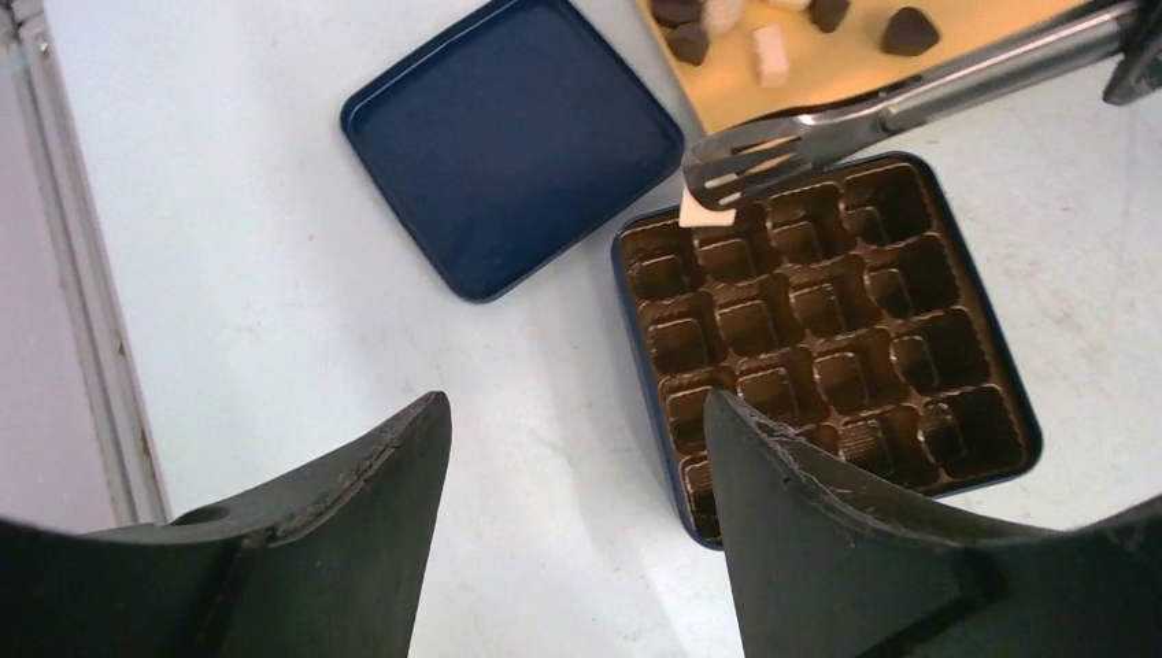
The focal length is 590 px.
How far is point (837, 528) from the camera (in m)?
0.073
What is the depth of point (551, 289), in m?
0.385
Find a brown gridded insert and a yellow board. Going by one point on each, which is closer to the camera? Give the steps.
Brown gridded insert: at (809, 309), depth ≈ 35.7 cm
Yellow board: at (840, 67), depth ≈ 39.8 cm
Compare the depths: 35.7 < 39.8
Answer: brown gridded insert
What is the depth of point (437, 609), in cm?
34.9
